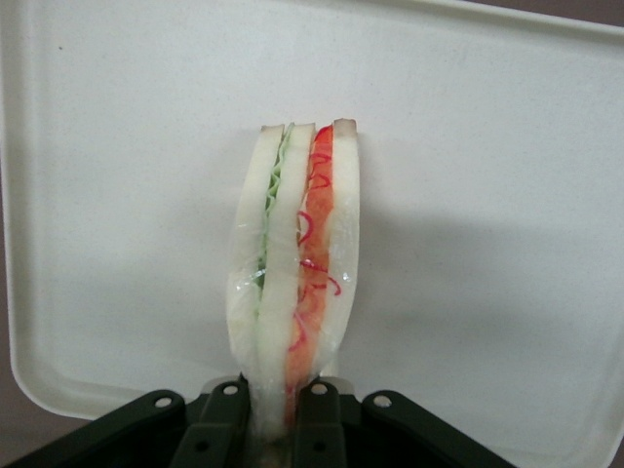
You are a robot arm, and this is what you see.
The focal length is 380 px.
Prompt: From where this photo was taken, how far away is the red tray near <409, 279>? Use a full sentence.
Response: This image doesn't seem to have a red tray in it.

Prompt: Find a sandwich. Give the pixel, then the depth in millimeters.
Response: <292, 263>, 131 millimetres

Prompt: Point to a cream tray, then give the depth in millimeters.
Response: <487, 244>, 212 millimetres

